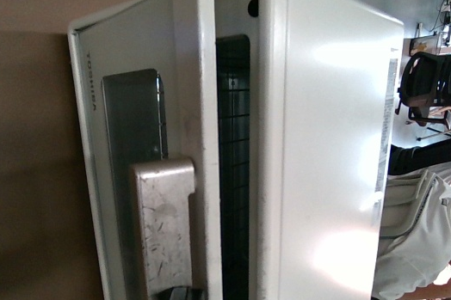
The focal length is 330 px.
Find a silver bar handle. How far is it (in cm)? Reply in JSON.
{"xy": [164, 223], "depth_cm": 14.0}
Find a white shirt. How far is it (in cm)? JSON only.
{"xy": [429, 230], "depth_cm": 100.7}
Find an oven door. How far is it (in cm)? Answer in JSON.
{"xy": [136, 127], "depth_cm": 21.3}
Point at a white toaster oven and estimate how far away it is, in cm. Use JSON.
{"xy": [321, 171], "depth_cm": 19.5}
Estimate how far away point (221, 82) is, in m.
0.258
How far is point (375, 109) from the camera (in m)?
0.251
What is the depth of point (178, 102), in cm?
15.1
